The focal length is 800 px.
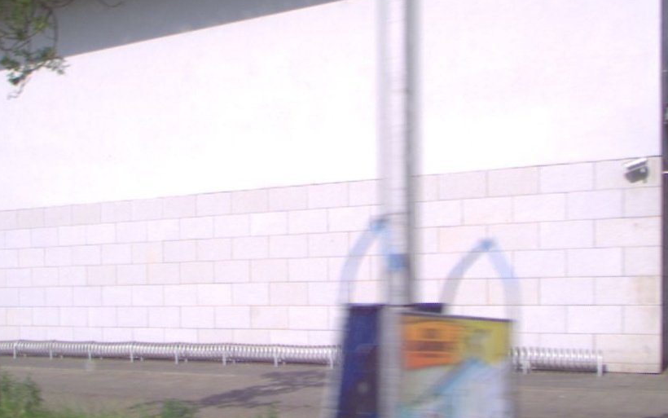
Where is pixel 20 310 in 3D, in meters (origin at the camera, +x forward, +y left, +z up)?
(19.71, 7.76, -2.41)

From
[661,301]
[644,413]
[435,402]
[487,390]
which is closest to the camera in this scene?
[435,402]

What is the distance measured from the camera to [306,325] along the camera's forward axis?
51.9ft

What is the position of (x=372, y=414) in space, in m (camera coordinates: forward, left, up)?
(3.10, -0.15, -0.78)

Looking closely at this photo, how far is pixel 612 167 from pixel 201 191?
8.42 meters

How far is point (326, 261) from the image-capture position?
51.7ft

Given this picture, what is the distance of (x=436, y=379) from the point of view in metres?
2.79

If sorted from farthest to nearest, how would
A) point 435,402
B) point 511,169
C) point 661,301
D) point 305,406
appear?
point 511,169 > point 661,301 > point 305,406 > point 435,402

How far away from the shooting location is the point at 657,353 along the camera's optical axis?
12.7 m

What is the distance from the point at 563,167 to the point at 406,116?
36.9 ft

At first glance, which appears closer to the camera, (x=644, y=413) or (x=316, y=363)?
(x=644, y=413)

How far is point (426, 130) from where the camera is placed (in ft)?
10.2

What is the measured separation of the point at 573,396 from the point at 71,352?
12623mm

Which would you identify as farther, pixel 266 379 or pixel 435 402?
pixel 266 379

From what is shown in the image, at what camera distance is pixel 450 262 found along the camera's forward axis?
47.6ft

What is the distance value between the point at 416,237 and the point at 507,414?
749 mm

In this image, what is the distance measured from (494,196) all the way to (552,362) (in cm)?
296

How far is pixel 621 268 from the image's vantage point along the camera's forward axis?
13.1m

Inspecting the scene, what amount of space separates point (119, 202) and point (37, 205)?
105 inches

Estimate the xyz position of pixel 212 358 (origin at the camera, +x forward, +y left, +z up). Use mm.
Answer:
(16857, 2605, -3055)

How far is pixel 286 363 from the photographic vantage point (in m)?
15.4

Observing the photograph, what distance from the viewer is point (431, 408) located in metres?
2.77

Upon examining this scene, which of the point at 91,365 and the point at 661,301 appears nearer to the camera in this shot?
the point at 661,301
